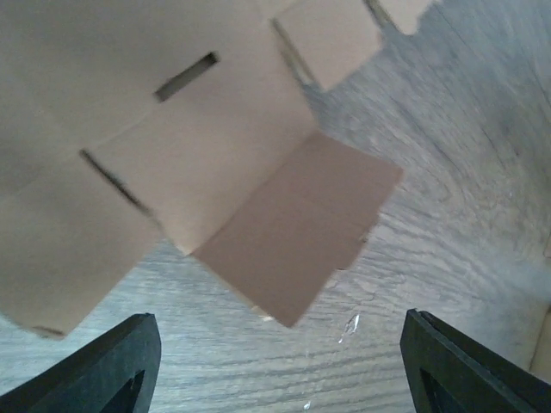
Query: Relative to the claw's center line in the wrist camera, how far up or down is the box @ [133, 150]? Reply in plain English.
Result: The gripper's vertical error to the box @ [133, 150], expressed in its own frame, is 3.9 cm up.
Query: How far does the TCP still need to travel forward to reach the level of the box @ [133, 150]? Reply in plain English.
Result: In the pointing direction, the distance still to close between the jaws and the box @ [133, 150] is 5.2 cm.
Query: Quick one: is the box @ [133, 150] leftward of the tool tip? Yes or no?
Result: yes
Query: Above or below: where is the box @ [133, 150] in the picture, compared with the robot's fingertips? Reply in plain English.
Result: In the picture, the box @ [133, 150] is above the robot's fingertips.
